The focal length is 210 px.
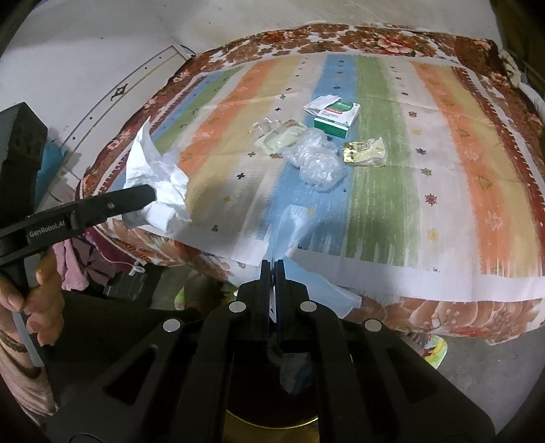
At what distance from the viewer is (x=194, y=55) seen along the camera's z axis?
1127 mm

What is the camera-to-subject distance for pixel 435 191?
25.7cm

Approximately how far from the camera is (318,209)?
11.73 inches

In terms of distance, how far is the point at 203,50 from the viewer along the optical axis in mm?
1103

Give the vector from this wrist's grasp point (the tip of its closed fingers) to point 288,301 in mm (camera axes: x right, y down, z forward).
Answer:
(7, 1, -43)

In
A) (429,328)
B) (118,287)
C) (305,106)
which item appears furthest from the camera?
(118,287)

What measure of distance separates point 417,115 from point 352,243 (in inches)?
14.23

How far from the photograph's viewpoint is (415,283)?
0.210m

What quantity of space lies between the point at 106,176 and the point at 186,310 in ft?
1.945

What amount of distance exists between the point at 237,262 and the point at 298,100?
0.430 metres

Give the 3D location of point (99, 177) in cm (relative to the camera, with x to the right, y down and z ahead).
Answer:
(-69.2, -15.5, 62.8)

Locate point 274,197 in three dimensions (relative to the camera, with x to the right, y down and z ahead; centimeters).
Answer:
(0.6, -2.8, 33.2)

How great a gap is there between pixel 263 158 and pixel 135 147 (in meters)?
0.288

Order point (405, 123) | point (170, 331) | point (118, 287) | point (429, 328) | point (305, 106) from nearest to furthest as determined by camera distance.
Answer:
point (170, 331) < point (429, 328) < point (405, 123) < point (305, 106) < point (118, 287)

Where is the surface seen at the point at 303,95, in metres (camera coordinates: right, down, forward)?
(0.090, -0.323, 0.491)

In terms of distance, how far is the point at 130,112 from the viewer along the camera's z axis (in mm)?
892

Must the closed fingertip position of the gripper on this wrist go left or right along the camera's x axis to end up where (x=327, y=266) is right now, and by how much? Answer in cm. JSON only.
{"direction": "right", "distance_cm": 7.2}

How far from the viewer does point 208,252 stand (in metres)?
0.323

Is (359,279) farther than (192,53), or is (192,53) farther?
(192,53)

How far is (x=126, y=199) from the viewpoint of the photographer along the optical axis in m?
0.127

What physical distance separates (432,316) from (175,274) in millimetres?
1068

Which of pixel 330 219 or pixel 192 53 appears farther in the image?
pixel 192 53

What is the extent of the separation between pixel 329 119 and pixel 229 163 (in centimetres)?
22.2

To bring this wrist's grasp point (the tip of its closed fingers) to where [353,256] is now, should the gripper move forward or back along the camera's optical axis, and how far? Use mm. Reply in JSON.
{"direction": "forward", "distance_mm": 122}

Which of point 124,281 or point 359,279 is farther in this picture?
point 124,281

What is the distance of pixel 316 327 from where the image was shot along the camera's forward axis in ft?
0.220

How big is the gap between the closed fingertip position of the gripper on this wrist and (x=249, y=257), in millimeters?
172
